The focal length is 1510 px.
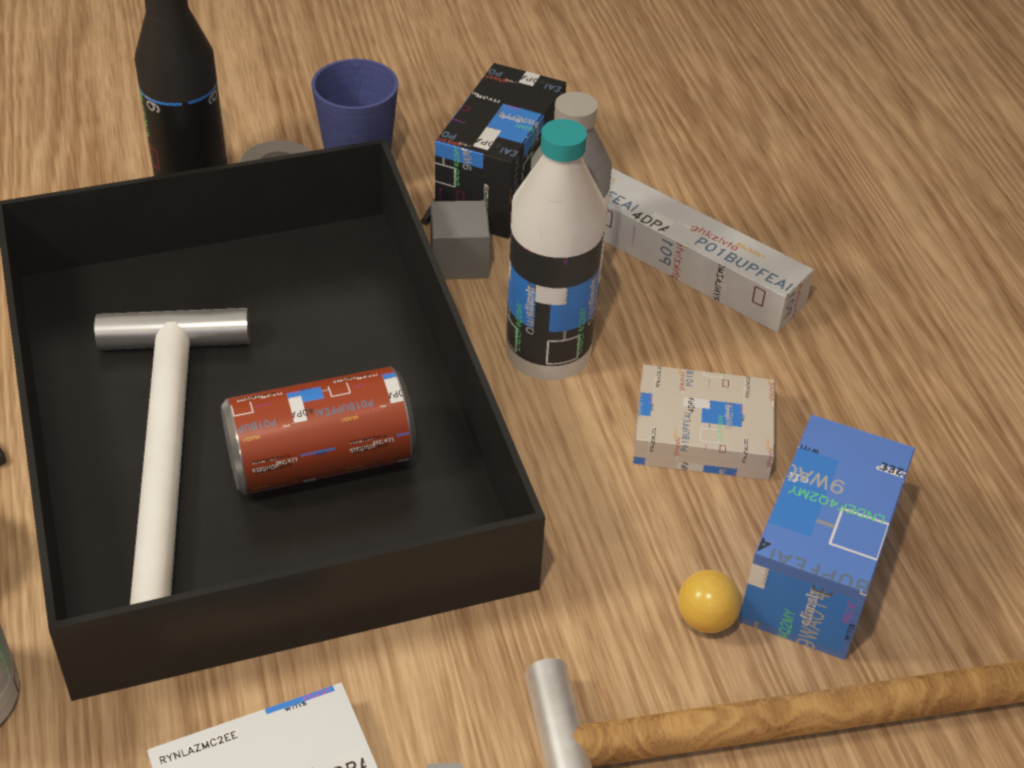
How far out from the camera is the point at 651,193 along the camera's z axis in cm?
122.1

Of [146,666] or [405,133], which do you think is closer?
[146,666]

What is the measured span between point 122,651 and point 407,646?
17.5cm

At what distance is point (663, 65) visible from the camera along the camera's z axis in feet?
4.643

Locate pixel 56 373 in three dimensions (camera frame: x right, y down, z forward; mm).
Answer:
(-333, -8, 1107)

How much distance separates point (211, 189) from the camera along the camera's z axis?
1.175 m

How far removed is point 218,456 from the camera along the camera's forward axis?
1.056 m

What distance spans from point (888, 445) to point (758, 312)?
8.22 inches

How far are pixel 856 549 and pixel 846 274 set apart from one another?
350mm

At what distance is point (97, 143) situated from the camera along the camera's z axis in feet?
4.275

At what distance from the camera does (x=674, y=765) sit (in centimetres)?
90.3

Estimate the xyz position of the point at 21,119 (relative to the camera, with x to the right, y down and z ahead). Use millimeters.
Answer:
(-429, -231, 1323)

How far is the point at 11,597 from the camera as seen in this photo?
3.185 feet

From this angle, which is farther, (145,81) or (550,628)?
(145,81)

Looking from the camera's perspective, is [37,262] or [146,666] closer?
[146,666]

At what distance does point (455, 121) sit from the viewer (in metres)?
1.211

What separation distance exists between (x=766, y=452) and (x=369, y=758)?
35.1 cm
